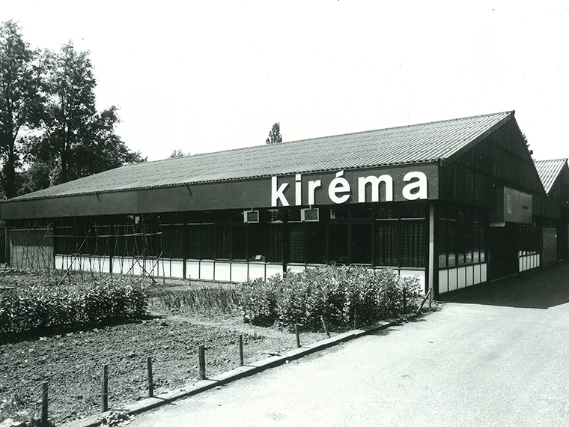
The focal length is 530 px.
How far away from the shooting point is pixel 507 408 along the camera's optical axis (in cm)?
612

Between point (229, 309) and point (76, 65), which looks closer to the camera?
point (229, 309)

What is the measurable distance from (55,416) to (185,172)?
817 inches

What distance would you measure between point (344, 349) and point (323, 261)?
29.8 feet

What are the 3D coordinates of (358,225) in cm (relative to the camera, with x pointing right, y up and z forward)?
(245, -39, 1747)

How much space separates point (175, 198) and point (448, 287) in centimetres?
1139

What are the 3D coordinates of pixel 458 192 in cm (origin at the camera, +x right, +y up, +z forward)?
(559, 68, 1687)

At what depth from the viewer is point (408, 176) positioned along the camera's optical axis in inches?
614

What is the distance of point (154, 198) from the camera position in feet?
74.5

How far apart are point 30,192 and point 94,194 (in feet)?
86.2

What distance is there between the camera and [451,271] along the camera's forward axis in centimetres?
1780

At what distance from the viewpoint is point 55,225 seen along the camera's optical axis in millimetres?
28467

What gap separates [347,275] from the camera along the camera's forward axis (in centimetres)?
1233

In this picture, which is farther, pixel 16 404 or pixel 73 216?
pixel 73 216

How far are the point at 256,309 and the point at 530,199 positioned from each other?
1817cm

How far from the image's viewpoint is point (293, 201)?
59.5ft

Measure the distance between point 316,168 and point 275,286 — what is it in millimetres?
7423

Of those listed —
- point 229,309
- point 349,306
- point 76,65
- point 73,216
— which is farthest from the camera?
point 76,65

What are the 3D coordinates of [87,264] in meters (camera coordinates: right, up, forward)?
(-10.10, -2.63, 26.88)

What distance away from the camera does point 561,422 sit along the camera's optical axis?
18.6 feet

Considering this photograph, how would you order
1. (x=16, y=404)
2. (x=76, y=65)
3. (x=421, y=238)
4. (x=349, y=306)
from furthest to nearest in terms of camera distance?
(x=76, y=65), (x=421, y=238), (x=349, y=306), (x=16, y=404)

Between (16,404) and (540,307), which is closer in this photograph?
(16,404)

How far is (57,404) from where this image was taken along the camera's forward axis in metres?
6.35
